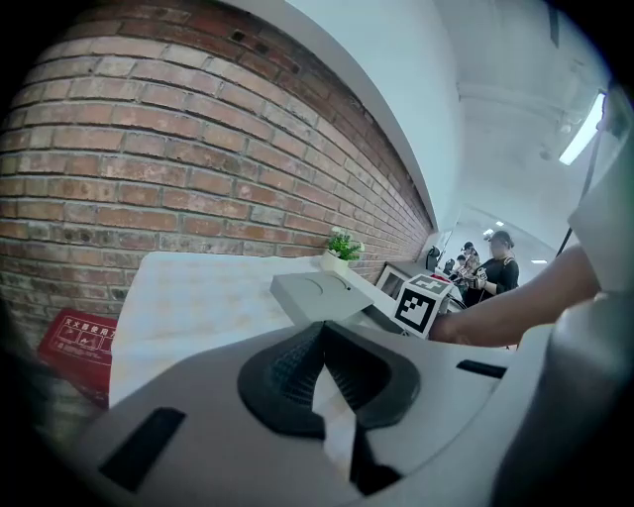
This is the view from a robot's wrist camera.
Pixel column 261, row 161 appears at a camera distance of 37.1 centimeters.
In the real scene, pixel column 224, row 263 and pixel column 231, row 309 are separated by 17.4 centimeters, point to point.
Between pixel column 224, row 263 and pixel column 367, row 145, the one that comes first in depth is pixel column 224, row 263.
Of the two, pixel column 345, row 302 and pixel column 231, row 309, the farther is pixel column 345, row 302.
From where the picture was taken, pixel column 318, row 205 is about 57.2 centimeters away.
The range from the camera to pixel column 340, row 195 is 62.0 centimeters.
From pixel column 261, row 161 to pixel column 367, row 145 it is 49.0 centimeters.
